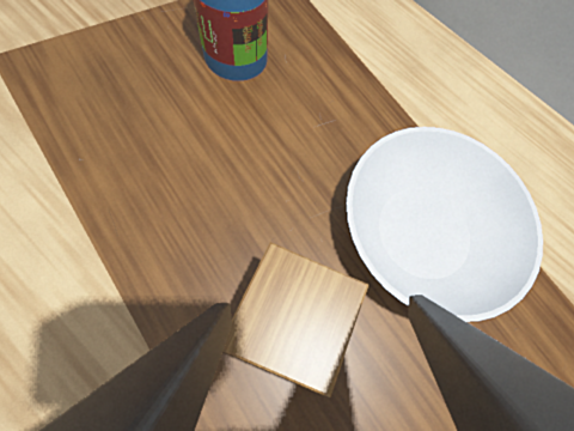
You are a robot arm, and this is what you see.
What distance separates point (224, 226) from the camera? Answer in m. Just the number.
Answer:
0.222
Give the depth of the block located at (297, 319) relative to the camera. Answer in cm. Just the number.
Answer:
15.4
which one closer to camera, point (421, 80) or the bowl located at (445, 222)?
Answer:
bowl located at (445, 222)
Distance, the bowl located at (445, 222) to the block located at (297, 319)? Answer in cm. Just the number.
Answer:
13.5
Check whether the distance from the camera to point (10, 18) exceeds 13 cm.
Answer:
Yep
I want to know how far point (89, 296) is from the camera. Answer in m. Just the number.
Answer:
0.203
